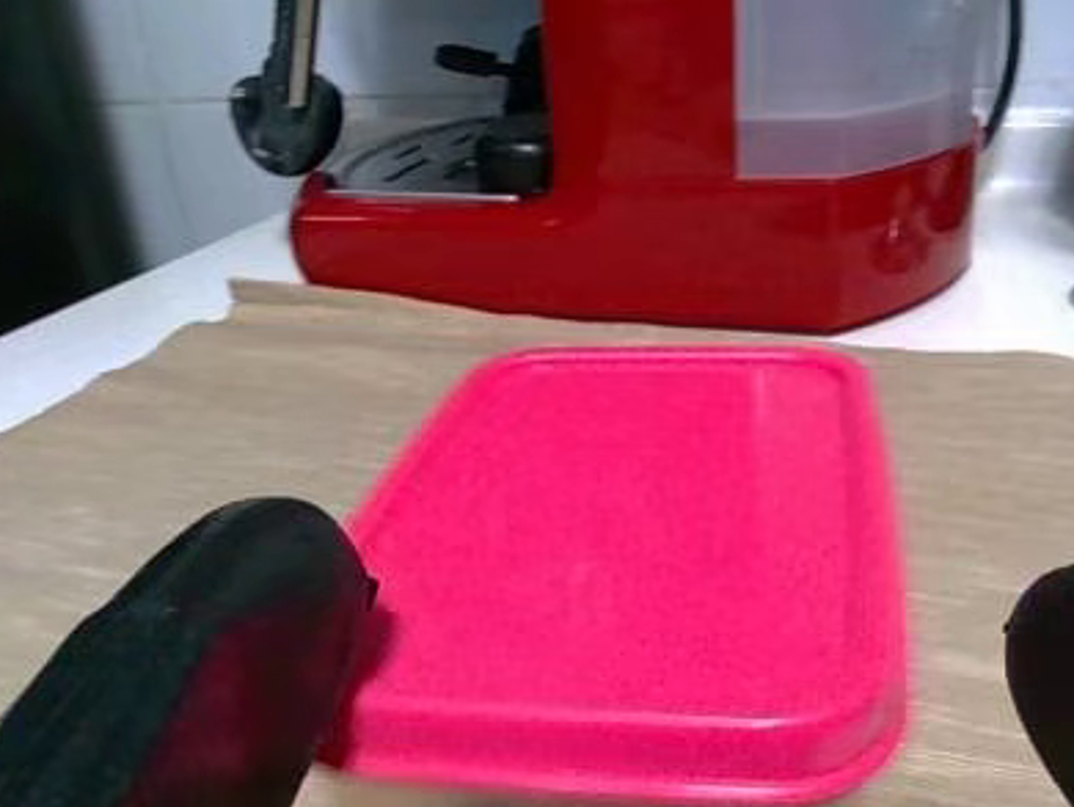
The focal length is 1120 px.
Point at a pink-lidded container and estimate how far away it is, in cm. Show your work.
Position in the image: (626, 714)
Endpoints: (355, 699), (885, 762)
Span in pixels = √((885 - 355)² + (762 - 699)²) = 534 px
Physical span ≈ 4.9 cm
Depth = focal length · physical span / span in pixels = 1120 · 4.9 / 534 = 10.3 cm
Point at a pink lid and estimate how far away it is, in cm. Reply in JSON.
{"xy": [632, 549], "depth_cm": 12.7}
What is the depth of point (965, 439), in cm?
30.5
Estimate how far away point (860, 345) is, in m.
0.37
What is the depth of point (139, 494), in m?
0.30
